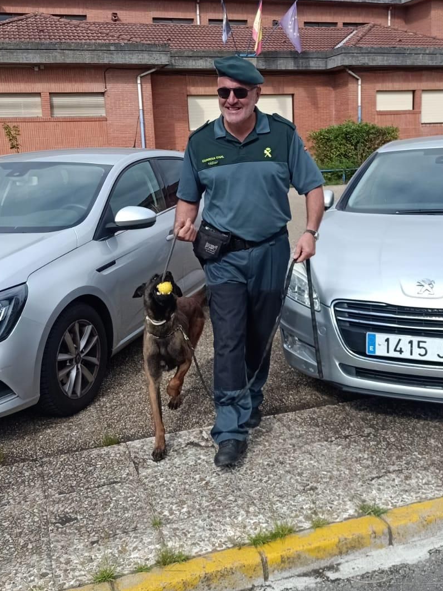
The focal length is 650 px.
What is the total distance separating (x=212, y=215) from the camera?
3326 mm

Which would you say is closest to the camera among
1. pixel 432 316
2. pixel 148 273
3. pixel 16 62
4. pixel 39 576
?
pixel 39 576

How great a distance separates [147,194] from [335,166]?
53.6 feet

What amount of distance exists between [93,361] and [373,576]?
2.33 meters

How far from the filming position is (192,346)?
4.19 m

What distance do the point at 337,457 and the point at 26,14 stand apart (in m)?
25.3

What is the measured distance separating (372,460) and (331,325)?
2.48 feet

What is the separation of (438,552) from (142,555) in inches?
50.8

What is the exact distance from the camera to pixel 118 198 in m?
4.91

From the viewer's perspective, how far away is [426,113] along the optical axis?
2285 centimetres

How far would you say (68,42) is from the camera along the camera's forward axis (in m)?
18.6

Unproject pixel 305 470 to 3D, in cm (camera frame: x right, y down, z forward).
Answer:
(44, 91, 337)

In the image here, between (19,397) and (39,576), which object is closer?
(39,576)

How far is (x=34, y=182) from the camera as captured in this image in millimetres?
4986

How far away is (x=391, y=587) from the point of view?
264 cm

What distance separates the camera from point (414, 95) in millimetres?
22684

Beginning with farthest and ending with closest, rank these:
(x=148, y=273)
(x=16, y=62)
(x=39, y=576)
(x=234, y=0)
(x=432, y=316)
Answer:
1. (x=234, y=0)
2. (x=16, y=62)
3. (x=148, y=273)
4. (x=432, y=316)
5. (x=39, y=576)

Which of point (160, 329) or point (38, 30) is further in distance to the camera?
point (38, 30)

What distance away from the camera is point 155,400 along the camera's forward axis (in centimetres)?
362

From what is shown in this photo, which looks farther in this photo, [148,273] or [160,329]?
[148,273]

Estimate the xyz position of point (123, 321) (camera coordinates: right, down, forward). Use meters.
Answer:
(-0.70, 0.19, 4.70)

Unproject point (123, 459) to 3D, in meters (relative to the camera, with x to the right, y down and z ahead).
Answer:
(-0.53, 0.89, 3.58)

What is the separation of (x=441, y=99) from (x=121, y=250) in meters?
21.5
